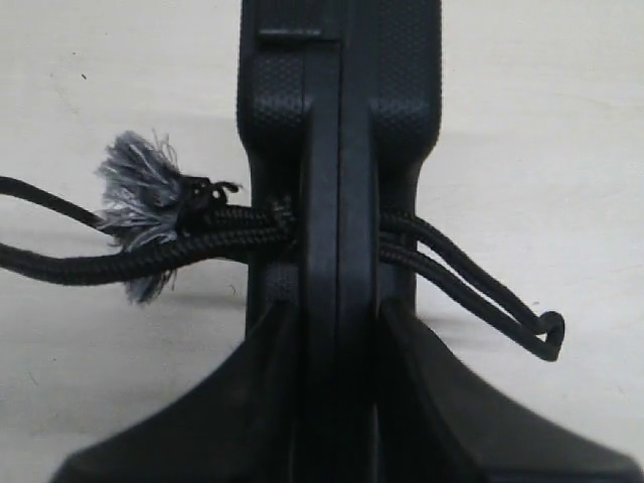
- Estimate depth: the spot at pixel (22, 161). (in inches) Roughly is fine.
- That's 14 inches.
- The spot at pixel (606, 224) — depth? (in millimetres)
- 354 millimetres, roughly.
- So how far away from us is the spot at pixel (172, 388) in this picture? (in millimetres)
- I'd estimate 325 millimetres.
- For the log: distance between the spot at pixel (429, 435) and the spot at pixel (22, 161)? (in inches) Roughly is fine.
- Just about 15 inches.
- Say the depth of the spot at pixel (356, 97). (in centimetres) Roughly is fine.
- The camera is 12 centimetres from the spot at pixel (356, 97).
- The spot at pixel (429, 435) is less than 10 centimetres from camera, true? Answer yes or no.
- Yes
